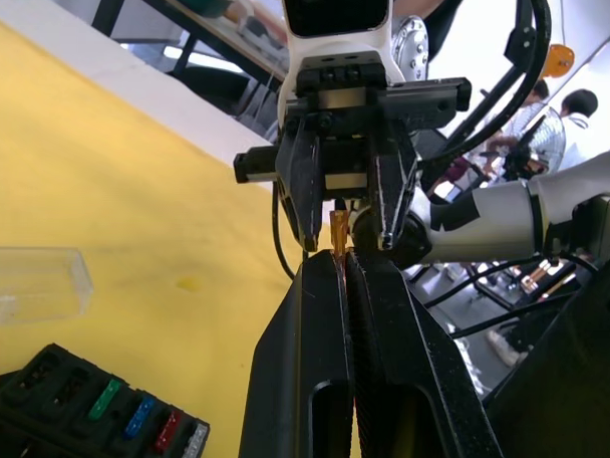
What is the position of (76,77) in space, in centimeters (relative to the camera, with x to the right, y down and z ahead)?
(-27.4, -18.1, 46.8)

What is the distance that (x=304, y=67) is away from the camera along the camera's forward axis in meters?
0.176

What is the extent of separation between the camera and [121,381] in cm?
18.3

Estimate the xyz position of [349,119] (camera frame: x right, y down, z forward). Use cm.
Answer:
(1.9, -4.6, 16.8)

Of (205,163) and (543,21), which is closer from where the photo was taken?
(543,21)

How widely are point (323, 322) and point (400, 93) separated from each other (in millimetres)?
129

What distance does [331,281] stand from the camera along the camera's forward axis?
75 mm

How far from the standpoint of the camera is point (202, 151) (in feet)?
1.663

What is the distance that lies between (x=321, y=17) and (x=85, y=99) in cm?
37.7

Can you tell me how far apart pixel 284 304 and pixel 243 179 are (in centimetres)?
17.0

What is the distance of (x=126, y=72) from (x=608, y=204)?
0.639m

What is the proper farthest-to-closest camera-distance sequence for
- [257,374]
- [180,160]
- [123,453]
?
[180,160] > [123,453] > [257,374]

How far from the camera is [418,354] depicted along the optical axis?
0.062m

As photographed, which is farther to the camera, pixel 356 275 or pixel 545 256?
pixel 545 256

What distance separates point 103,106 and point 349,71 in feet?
1.260

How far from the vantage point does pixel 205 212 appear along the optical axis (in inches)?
15.44

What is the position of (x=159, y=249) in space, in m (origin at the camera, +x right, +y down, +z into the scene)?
(-0.116, 0.016, 0.312)

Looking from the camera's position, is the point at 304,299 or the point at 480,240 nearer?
the point at 304,299

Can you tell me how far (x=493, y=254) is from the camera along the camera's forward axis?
1.157 feet

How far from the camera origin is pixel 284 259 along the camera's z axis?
1.269 feet

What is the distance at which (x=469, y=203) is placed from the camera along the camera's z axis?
0.356 m

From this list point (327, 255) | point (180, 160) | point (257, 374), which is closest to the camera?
point (257, 374)

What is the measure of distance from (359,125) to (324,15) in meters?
0.047
